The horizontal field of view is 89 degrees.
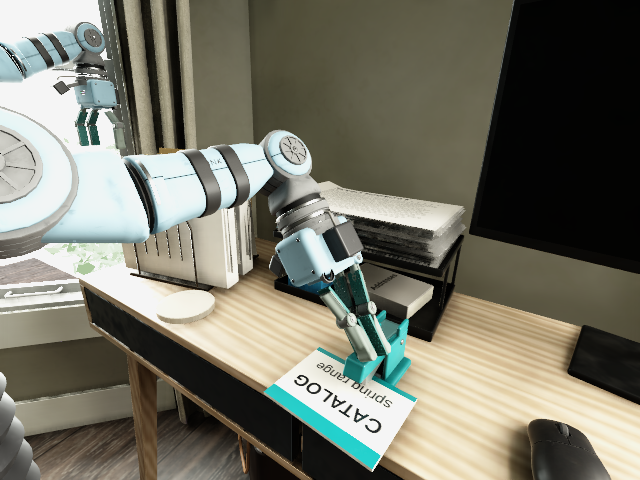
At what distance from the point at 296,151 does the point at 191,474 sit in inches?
46.36

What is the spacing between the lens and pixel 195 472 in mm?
1061

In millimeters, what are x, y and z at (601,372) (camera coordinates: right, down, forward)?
(390, 183, 449)

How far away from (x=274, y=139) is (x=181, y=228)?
0.38 m

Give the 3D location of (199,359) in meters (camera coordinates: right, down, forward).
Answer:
(-0.187, 0.186, 0.503)

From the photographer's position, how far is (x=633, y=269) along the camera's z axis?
16.83 inches

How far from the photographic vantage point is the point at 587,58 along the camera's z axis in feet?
1.35

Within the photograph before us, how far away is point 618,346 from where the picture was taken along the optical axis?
0.51 metres

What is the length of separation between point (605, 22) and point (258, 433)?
2.296 feet

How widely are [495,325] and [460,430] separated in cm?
25.8

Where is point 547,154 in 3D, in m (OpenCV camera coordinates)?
(0.325, -0.122, 0.463)

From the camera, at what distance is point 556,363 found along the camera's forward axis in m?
0.48

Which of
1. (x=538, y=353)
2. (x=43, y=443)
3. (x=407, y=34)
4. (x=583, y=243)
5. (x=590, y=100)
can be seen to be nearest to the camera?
(x=590, y=100)

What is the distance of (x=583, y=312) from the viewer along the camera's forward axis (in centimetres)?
72.8

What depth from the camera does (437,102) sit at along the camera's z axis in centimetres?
75.7

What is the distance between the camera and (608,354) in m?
0.49

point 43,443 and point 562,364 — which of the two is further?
point 43,443

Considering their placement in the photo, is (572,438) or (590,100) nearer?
(572,438)

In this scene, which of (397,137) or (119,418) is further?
(119,418)

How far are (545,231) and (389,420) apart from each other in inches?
14.16

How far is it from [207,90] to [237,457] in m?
1.20

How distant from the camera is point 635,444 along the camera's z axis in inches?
14.15

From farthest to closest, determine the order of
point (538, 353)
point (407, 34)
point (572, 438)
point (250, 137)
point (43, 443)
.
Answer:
point (43, 443)
point (250, 137)
point (407, 34)
point (538, 353)
point (572, 438)
